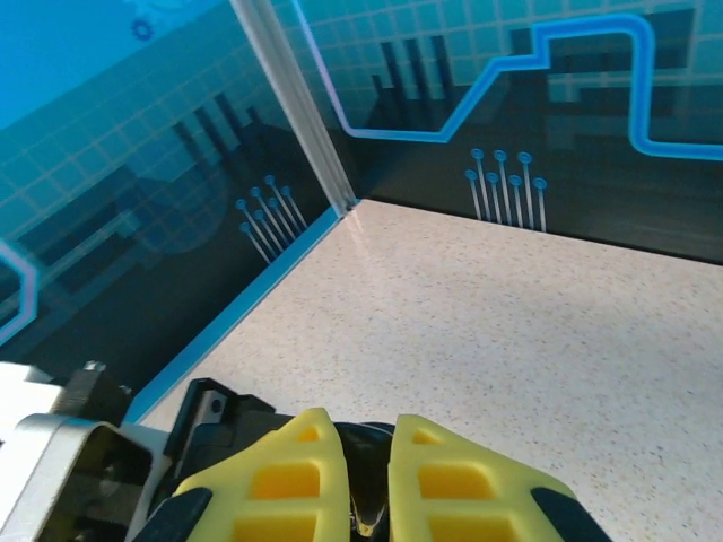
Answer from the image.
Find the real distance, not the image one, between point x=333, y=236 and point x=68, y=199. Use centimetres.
43.0 cm
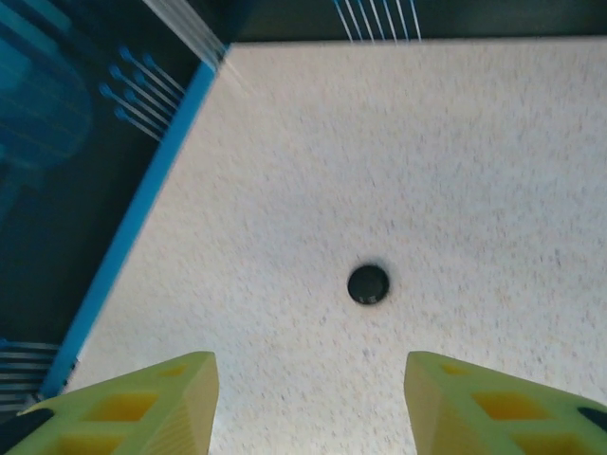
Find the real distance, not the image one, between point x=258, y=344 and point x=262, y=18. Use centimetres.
52.4 cm
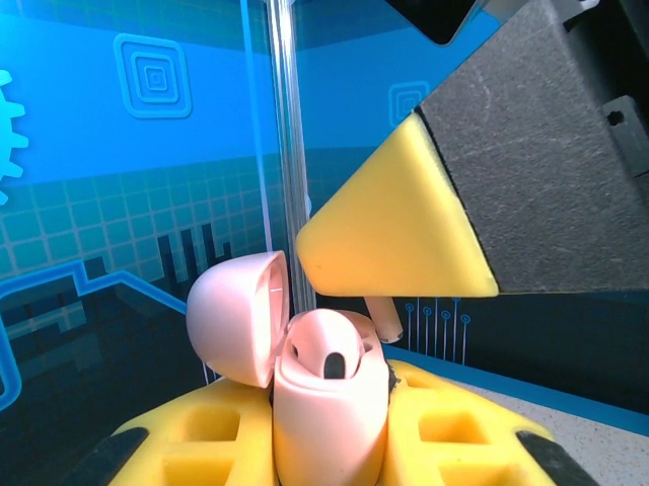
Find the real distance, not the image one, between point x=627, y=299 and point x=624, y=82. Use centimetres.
63.0 cm
